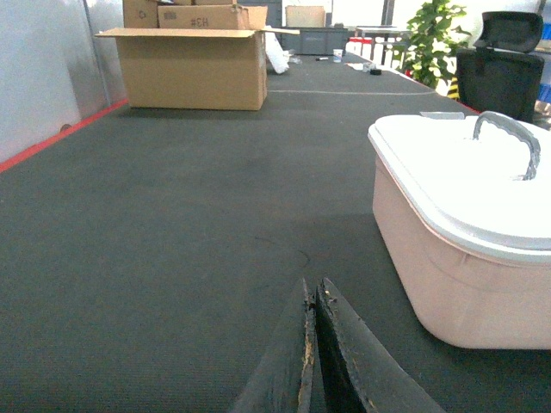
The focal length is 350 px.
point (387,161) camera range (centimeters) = 39
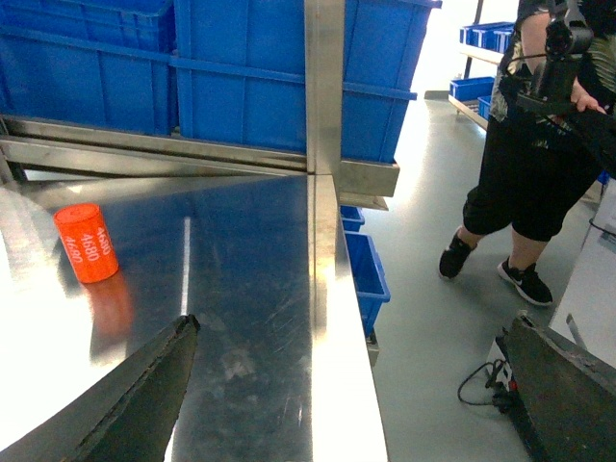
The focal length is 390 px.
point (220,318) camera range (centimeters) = 40
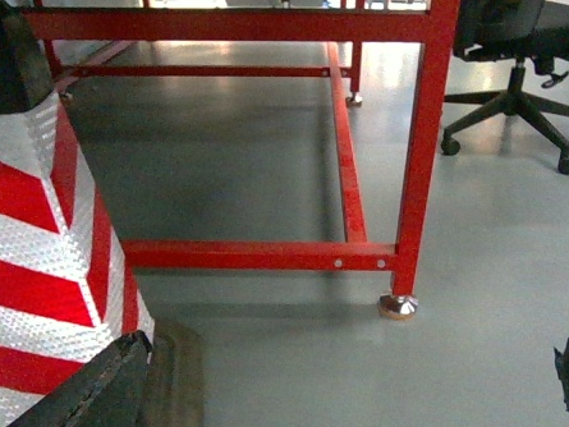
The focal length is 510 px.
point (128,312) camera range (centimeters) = 74
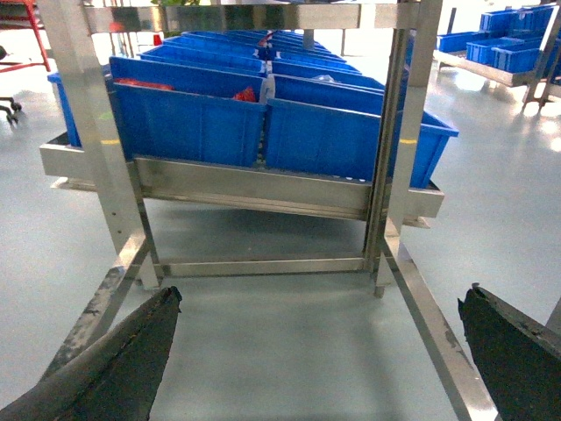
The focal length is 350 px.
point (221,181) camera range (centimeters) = 86
